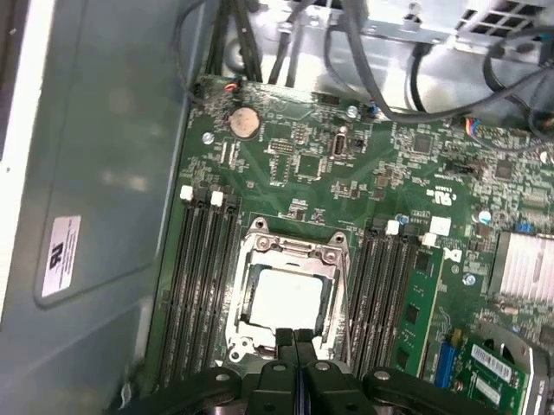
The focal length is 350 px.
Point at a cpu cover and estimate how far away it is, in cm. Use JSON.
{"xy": [294, 251], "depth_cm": 23.2}
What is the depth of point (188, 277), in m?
0.236
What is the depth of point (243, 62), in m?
0.247
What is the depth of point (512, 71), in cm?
24.6
